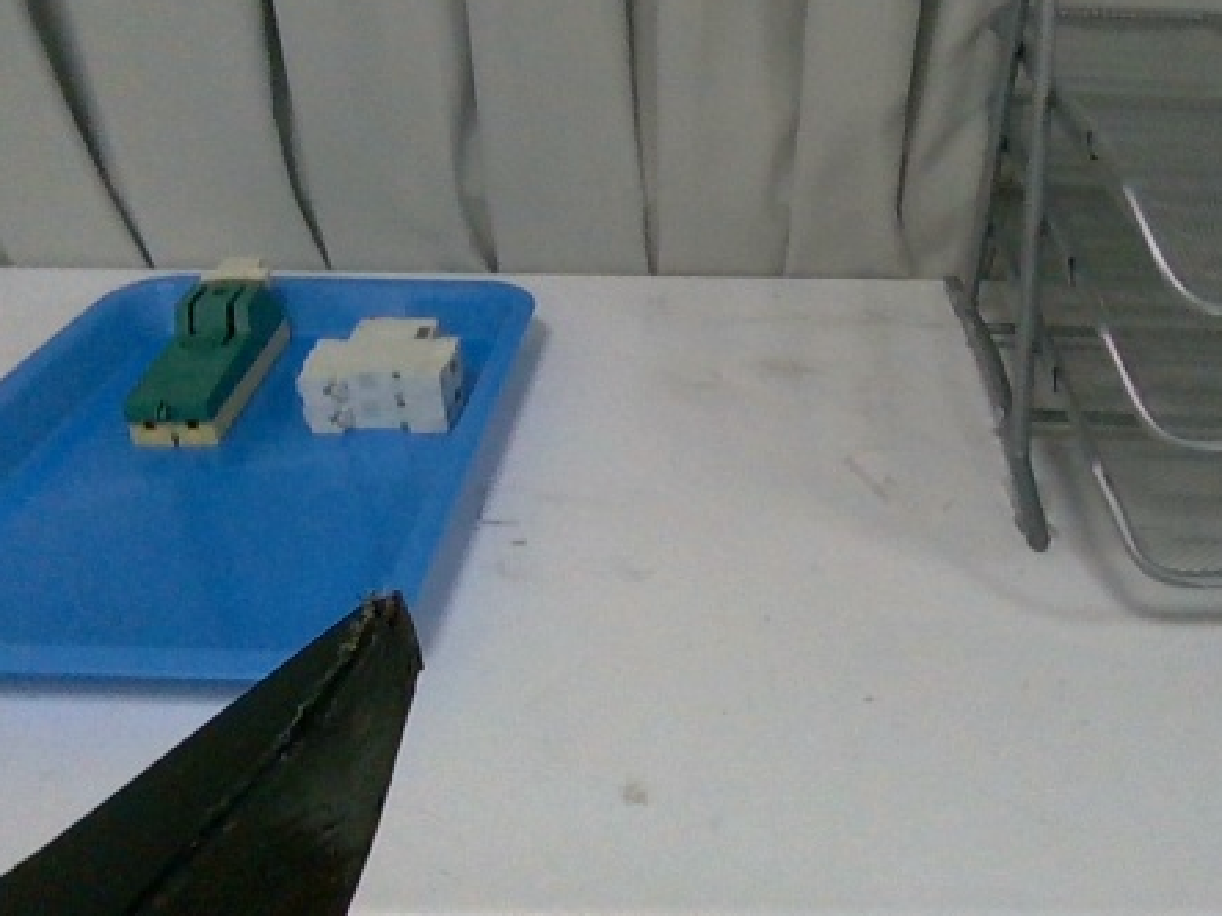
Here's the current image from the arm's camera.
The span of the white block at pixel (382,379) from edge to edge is 3.3 in.
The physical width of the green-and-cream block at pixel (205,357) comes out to 2.1 in.
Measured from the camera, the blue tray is 20.8 in away.
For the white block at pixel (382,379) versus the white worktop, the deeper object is the white block.
